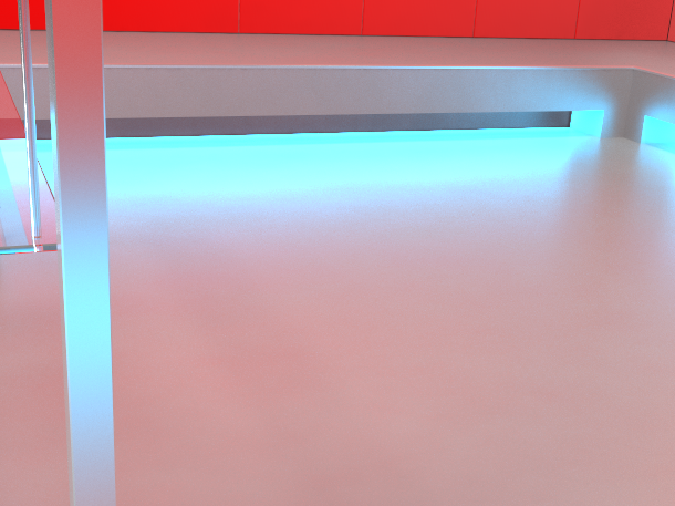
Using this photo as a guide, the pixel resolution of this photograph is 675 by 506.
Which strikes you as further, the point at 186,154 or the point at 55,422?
the point at 186,154

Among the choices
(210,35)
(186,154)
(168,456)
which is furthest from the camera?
(210,35)

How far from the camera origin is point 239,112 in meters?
2.98

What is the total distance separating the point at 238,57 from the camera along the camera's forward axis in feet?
10.2

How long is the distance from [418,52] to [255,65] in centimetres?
78

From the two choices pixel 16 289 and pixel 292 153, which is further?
pixel 292 153

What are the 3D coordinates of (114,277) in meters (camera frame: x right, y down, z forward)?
(-0.43, 0.05, 1.91)

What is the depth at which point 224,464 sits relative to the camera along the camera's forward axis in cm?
128

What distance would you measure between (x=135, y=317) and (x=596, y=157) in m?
1.93

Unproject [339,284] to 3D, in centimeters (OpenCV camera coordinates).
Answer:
(0, 6, 194)

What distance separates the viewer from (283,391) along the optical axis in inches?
58.4

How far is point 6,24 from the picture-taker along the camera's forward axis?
3.42m

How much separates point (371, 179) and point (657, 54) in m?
1.73

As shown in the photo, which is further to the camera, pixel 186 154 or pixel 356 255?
pixel 186 154

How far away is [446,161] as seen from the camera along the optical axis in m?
3.02

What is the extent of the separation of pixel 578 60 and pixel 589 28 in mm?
797

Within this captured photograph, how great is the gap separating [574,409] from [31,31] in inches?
103

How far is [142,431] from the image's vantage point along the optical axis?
135cm

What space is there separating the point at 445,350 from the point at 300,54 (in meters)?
1.82

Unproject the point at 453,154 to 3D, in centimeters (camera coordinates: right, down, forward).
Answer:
(37, -31, 311)

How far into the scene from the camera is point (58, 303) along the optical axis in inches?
69.6

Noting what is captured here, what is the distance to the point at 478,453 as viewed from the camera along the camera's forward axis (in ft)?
4.38

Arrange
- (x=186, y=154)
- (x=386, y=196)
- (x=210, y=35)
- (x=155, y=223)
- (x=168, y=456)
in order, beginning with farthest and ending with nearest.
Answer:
(x=210, y=35), (x=186, y=154), (x=386, y=196), (x=155, y=223), (x=168, y=456)
